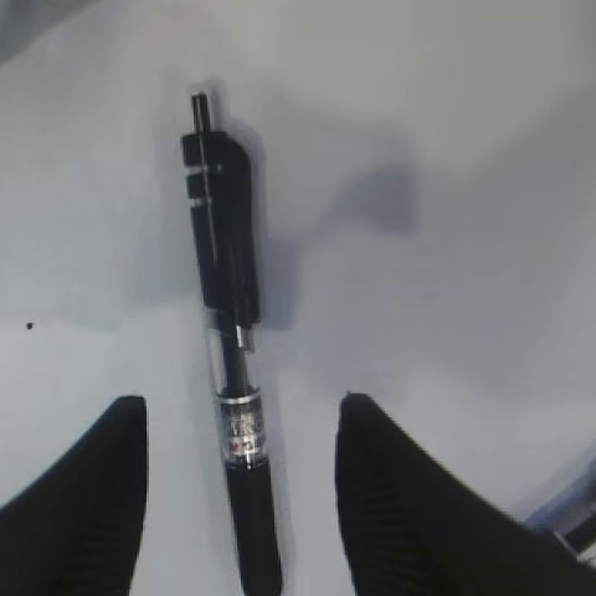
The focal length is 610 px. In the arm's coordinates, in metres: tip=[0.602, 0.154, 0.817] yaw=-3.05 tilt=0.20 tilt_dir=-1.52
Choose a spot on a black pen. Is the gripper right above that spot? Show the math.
Black pen: pixel (219, 162)
Spot straight below the gripper: (240, 378)
Gap right in the picture ≈ -0.005 m
Gap up in the picture ≈ 0.055 m
Picture right, in the arm's axes = (cos(yaw), sin(yaw)) = (cos(-3.05), sin(-3.05)) = (-0.996, -0.091)
Picture up, in the arm's axes = (-sin(yaw), cos(yaw)) = (0.091, -0.996)
Move = gap right · picture right + gap up · picture up = -0.005 · (-0.996, -0.091) + 0.055 · (0.091, -0.996) = (0.010, -0.054) m
Target = tip + move = (0.602, 0.154) + (0.010, -0.054) = (0.612, 0.100) m
Length of the move = √(0.010² + (-0.054)²) = 0.055 m
Lined up (within 0.02 m)? 0.055 ≥ 0.02, so no
